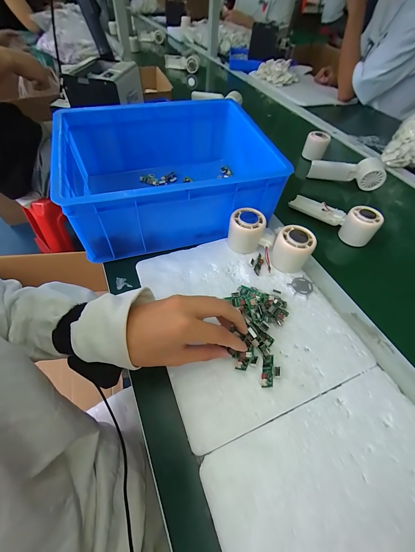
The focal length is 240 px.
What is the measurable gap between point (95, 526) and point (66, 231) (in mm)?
999

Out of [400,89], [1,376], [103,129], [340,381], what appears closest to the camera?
[1,376]

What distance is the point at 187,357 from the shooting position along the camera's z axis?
10.08 inches

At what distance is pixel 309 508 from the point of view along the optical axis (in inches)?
8.56

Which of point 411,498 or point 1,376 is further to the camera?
point 411,498

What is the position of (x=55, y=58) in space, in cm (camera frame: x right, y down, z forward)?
(-62.7, -89.6, 98.3)

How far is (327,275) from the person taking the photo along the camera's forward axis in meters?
0.398

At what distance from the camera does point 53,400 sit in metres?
0.244

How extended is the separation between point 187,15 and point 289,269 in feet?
6.231

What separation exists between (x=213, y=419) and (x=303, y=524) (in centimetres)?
11.2

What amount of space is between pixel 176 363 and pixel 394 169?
0.741m

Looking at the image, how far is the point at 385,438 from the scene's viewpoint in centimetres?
25.4

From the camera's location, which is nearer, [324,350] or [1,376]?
[1,376]

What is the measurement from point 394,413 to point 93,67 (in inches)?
32.23

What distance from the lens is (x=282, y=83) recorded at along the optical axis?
3.156ft

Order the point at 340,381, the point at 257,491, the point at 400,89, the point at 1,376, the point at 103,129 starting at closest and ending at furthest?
the point at 1,376 → the point at 257,491 → the point at 340,381 → the point at 103,129 → the point at 400,89

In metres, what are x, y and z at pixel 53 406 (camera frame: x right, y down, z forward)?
(-0.157, 0.134, 0.244)

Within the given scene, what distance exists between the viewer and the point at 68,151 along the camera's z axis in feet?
1.309

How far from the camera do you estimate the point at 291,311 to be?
34.0cm

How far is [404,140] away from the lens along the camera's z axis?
60.1cm

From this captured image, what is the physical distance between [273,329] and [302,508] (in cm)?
17.4

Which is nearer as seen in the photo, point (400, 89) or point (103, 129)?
point (103, 129)

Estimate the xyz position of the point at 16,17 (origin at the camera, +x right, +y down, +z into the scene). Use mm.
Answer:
(-941, -1277, 1178)
